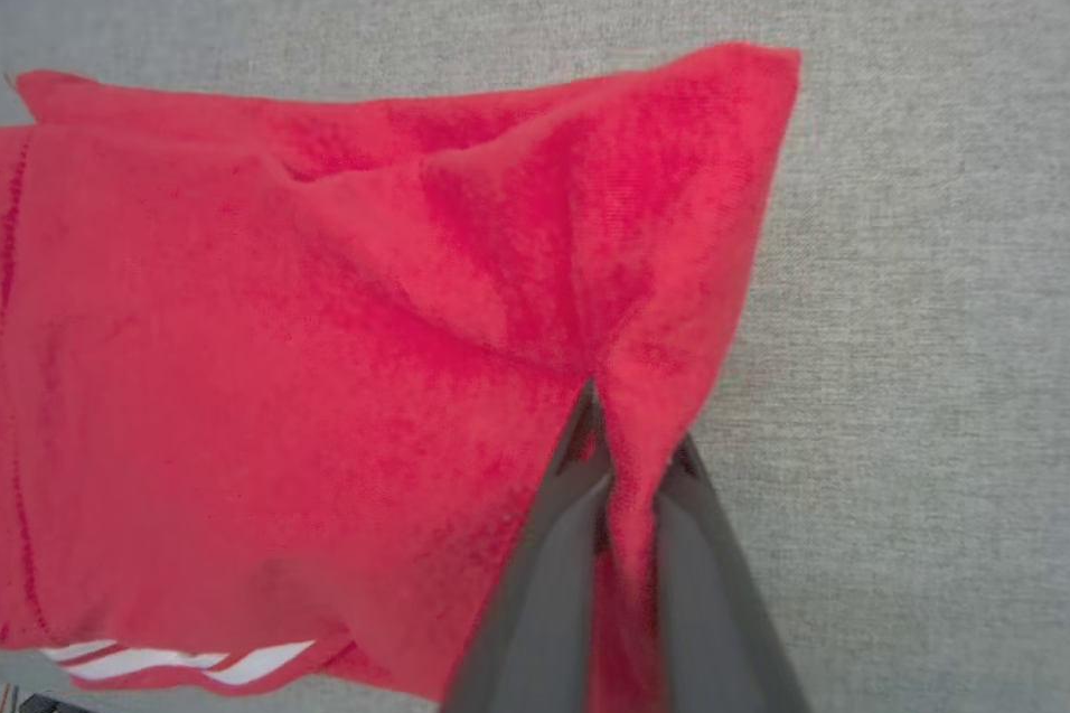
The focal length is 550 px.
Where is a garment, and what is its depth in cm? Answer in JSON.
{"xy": [300, 299], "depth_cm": 14.5}
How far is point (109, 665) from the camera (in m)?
0.156
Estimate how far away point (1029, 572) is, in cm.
12.6
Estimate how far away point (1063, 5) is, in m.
0.137
